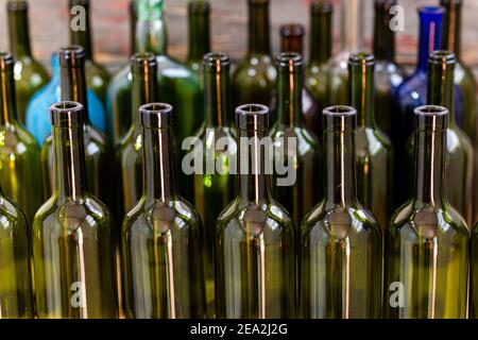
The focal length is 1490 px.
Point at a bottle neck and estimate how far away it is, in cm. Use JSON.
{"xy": [69, 163], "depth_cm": 141.3}
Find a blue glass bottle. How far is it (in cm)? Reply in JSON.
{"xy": [51, 98], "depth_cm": 171.2}
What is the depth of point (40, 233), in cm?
145.2
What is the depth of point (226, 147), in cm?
156.3
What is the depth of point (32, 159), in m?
1.626
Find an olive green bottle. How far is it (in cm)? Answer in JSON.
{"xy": [215, 160], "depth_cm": 158.3}
